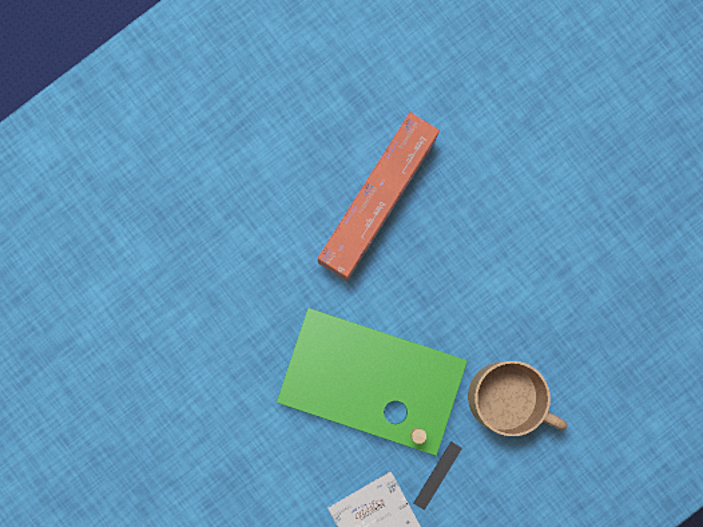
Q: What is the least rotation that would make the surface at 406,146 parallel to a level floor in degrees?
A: About 0 deg
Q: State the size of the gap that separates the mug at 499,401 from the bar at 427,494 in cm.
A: About 3 centimeters
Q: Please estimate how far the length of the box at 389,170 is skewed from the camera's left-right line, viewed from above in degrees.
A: About 58 deg
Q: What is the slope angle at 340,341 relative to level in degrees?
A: About 0 deg
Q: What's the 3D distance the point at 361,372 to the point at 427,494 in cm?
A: About 14 centimeters
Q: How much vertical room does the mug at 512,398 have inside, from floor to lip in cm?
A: About 6 centimeters
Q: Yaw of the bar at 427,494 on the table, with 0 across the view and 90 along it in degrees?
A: About 58 deg
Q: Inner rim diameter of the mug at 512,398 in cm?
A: About 7 centimeters
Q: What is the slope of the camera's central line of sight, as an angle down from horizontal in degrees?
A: About 85 deg
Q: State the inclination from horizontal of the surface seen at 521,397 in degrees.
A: About 0 deg
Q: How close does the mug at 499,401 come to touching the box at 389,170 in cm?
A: About 17 centimeters
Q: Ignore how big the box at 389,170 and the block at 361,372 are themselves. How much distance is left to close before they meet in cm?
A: About 4 centimeters
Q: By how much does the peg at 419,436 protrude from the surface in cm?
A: About 3 centimeters
